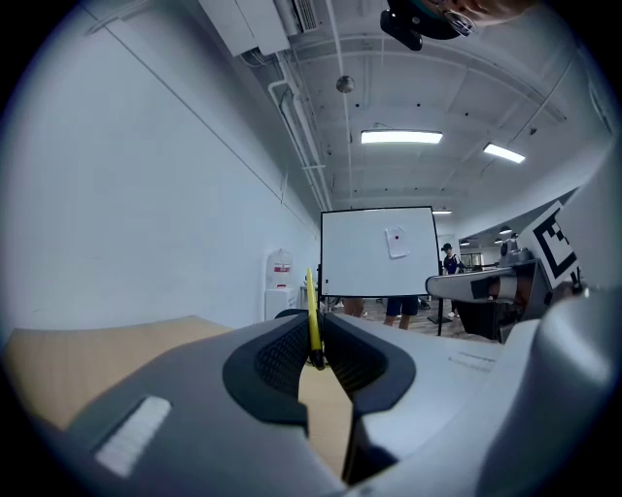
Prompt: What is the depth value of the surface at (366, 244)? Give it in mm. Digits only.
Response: 1337

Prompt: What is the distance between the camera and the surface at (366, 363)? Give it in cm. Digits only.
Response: 5.8

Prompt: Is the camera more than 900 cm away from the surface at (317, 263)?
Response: no

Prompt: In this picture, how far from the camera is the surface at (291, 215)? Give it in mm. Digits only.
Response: 2424

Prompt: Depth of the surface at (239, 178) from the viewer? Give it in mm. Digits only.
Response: 1214

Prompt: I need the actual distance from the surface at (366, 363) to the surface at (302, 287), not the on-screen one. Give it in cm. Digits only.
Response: 288.8

